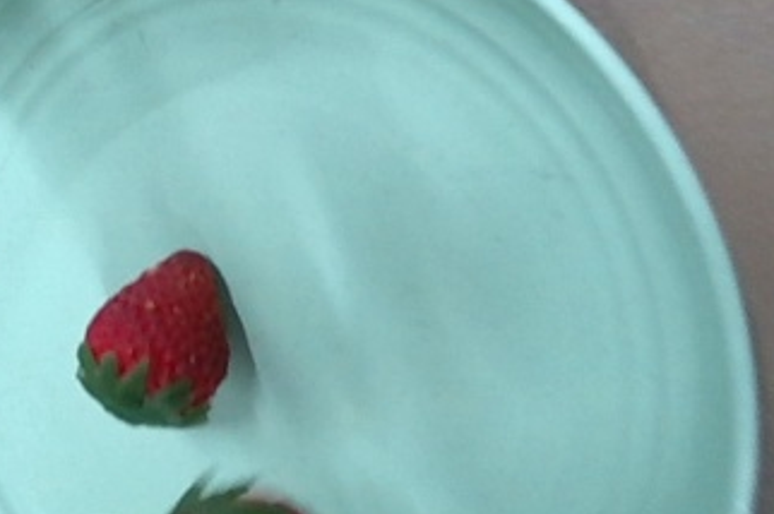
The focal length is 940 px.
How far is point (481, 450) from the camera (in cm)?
18.6
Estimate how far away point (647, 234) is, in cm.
15.8
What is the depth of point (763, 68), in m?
0.16
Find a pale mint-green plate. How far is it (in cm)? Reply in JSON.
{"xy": [280, 68], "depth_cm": 19.0}
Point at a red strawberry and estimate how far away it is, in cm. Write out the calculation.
Location: (157, 344)
Opposite edges: (153, 267), (153, 423)
Size in the image = 423 - 267 = 156 px
Actual size ≈ 3.3 cm
Distance from the camera = focal length * actual size / size in the image = 940 * 3.3 / 156 = 19.9 cm
